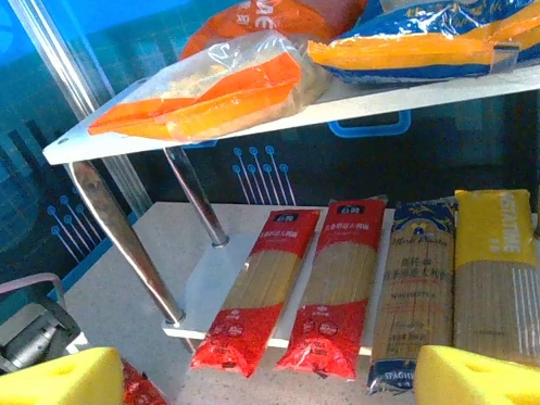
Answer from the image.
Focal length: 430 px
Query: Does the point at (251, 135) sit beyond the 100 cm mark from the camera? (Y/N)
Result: N
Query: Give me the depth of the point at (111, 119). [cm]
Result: 33.1
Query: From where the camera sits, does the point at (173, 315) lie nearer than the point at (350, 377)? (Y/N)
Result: N
